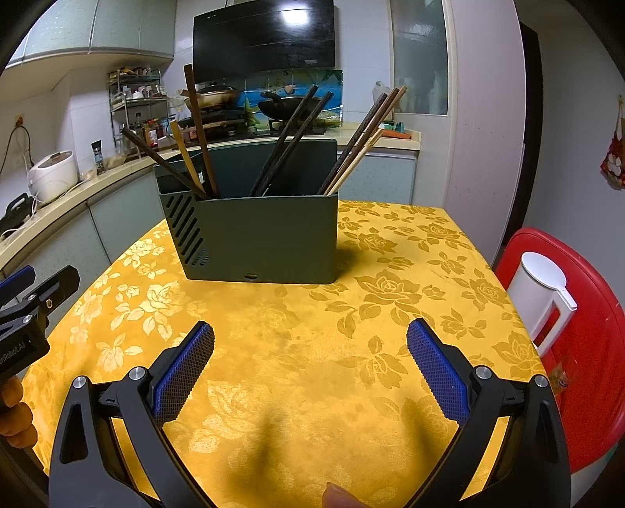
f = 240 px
**Question:** Is the distance from the camera to the cloth at (313, 371) greater than the distance to the utensil holder at (258, 235)? True or false?
**Answer:** false

**Question:** Check the photo: how much farther is point (442, 240) than point (149, 282), in cm? Tell me briefly.
**Answer:** by 7.7 centimetres

**Question:** Camera distance of point (193, 94), in cm? Tell me briefly.
**Answer:** The camera is 15.5 centimetres from point (193, 94).

**Question:** How long would a straight line from the utensil holder at (258, 235) to the cloth at (313, 371) be, in cm? Tell me briefly.
**Answer:** It comes to 15.2 centimetres.

**Question:** I want to know how far point (482, 88) is from the camera. Answer in cm. Tell me briefly.
**Answer:** I'd estimate 43.9 centimetres.

**Question:** depth from camera for point (241, 167)
Answer in cm. Tell me briefly.
**Answer:** It's roughly 25.6 centimetres from the lens.

**Question:** In the actual world, point (241, 167) is how far from point (460, 112), in cm? Tell me briefly.
**Answer:** roughly 65.3 centimetres

